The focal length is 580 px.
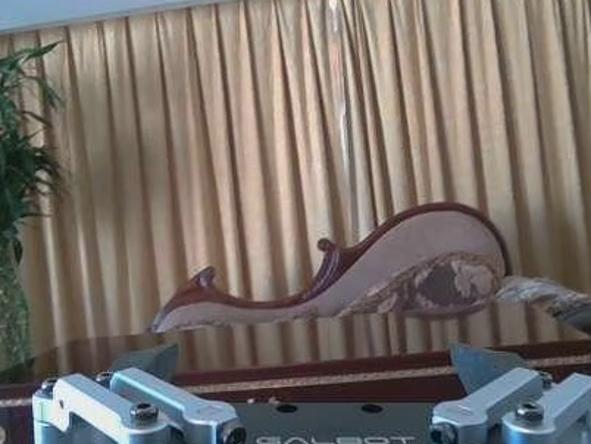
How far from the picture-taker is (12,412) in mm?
1118

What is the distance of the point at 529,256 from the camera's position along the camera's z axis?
3.127 m

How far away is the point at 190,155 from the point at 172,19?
0.785 m

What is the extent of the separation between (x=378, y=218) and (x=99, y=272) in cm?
162.9

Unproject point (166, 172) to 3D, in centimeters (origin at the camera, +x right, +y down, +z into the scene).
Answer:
(-73.6, -28.3, 328.5)

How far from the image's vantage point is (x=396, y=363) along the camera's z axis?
1035mm

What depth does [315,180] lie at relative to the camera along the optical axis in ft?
10.412

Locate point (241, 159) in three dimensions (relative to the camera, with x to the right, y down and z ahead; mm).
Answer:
(-302, -352, 3233)

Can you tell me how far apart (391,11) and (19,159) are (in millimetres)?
2096

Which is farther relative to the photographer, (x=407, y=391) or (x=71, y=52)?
(x=71, y=52)

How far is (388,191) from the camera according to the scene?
3.207 metres

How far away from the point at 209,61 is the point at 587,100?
2.086 m

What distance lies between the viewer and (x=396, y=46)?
320.6cm

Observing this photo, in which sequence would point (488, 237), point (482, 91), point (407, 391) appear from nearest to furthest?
point (407, 391), point (488, 237), point (482, 91)

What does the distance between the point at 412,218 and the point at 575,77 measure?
134.7 centimetres

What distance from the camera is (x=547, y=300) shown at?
6.019 feet

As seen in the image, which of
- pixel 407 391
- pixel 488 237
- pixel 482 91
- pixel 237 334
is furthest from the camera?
pixel 482 91

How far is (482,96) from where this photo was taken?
314.9cm

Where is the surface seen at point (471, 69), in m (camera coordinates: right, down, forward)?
(0.964, -0.838, 3.168)

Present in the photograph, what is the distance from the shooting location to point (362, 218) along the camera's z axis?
3.170 metres

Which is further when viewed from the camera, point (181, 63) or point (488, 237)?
point (181, 63)

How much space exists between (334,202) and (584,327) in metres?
1.668

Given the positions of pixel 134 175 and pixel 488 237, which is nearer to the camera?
pixel 488 237
